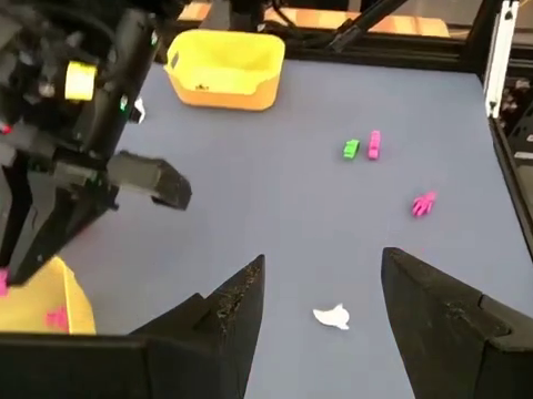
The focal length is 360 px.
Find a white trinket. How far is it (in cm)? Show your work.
Pixel: (332, 317)
Edges: (315, 316), (349, 316)
Size in pixels = 349 - 315 = 34 px
Actual size ≈ 2.9 cm
Depth = focal length * actual size / size in pixels = 360 * 2.9 / 34 = 30.7 cm
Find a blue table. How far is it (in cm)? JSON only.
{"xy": [291, 188], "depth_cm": 41.8}
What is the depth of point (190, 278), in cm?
34.8
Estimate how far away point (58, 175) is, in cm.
22.1
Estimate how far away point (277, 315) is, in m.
0.328
